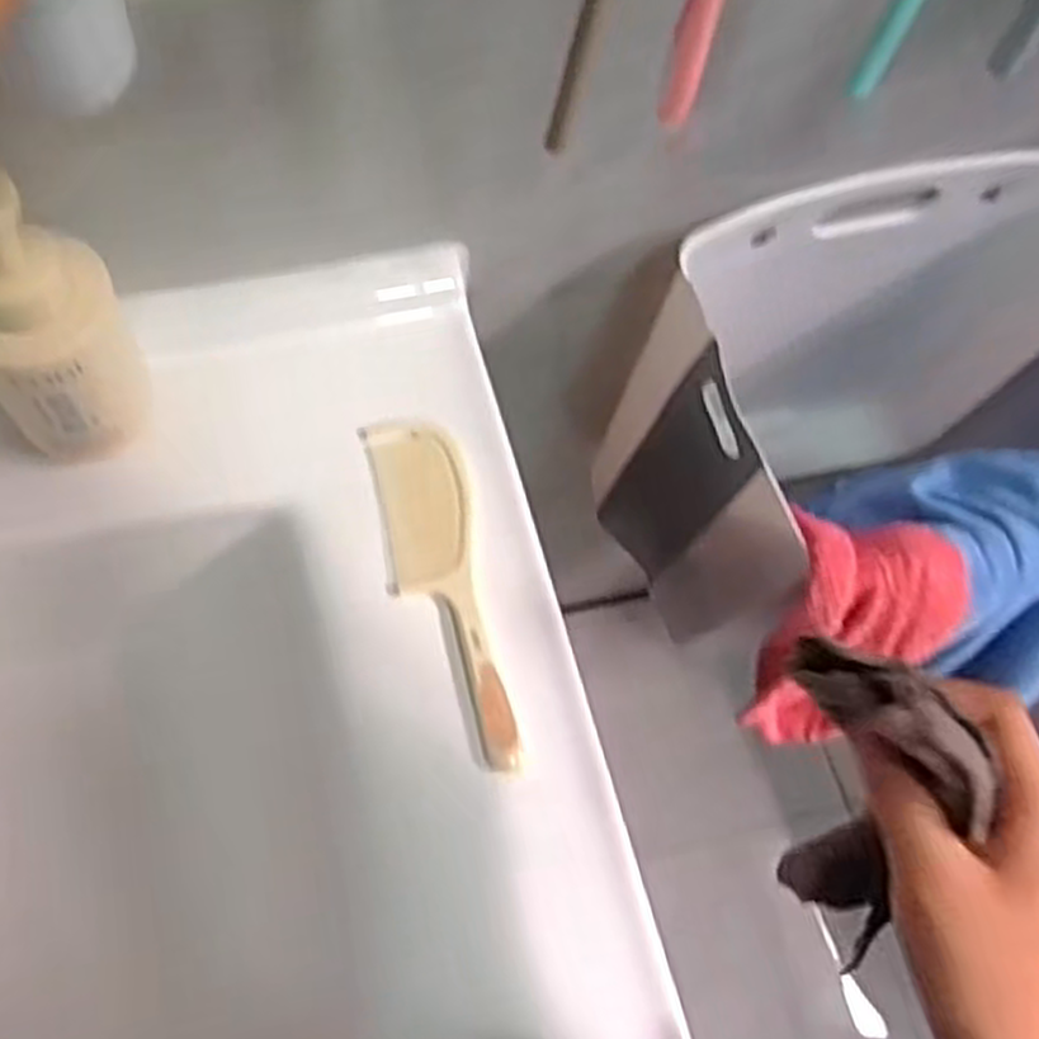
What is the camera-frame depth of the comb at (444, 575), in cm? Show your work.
Opposite edges: (422, 422), (492, 772)
Actual span across the view ≈ 19.3 cm
Span in the image = √((492 − 422)² + (772 − 422)²) = 357 px
Focal length ≈ 1010 px
Depth = focal length × actual span ÷ span in the image = 1010 × 19.3 ÷ 357 = 54.6 cm
